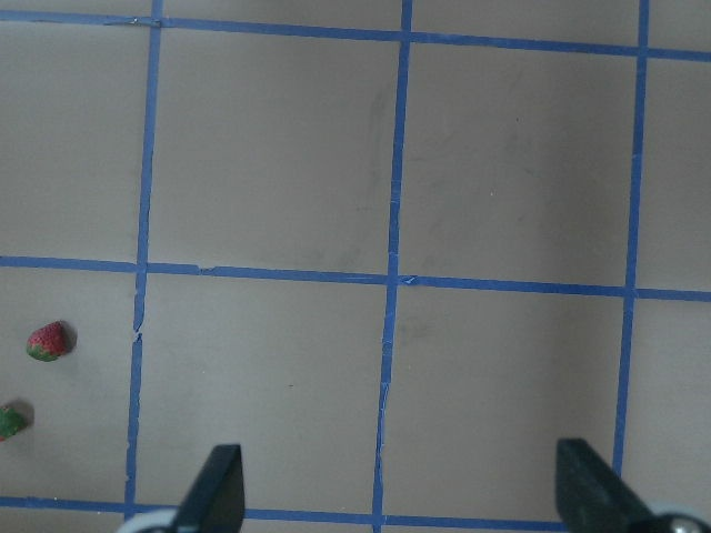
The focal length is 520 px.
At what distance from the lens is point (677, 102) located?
1.668 feet

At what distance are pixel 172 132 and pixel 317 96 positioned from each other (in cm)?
14.4

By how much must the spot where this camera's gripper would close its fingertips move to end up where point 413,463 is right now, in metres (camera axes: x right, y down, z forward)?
(0.044, 0.135, 0.348)

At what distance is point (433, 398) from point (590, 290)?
0.188 metres

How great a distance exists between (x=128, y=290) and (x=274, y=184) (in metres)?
0.175

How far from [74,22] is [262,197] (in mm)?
247

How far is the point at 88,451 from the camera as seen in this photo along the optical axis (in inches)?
19.75

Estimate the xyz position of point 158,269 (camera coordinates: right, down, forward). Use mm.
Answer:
(-193, 1, 501)

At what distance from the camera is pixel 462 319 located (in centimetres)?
50.8

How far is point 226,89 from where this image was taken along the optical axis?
0.500m

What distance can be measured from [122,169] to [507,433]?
457 mm

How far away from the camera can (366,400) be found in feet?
1.663

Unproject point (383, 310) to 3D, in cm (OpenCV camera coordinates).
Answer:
(2.6, 4.1, 50.6)

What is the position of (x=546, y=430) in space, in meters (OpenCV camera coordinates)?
(0.187, 0.161, 0.511)

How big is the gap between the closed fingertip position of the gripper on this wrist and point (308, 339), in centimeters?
35.0

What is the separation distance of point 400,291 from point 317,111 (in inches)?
7.62

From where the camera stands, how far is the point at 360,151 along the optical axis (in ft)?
1.652

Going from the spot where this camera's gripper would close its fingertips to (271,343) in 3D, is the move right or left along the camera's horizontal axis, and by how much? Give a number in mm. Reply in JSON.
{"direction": "left", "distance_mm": 96}

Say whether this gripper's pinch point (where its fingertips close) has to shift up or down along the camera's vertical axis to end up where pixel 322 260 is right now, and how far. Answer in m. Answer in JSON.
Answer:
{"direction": "up", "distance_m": 0.066}

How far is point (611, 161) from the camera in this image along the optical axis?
0.508m

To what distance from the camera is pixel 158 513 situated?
0.503 metres

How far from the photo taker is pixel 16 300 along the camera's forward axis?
0.498m
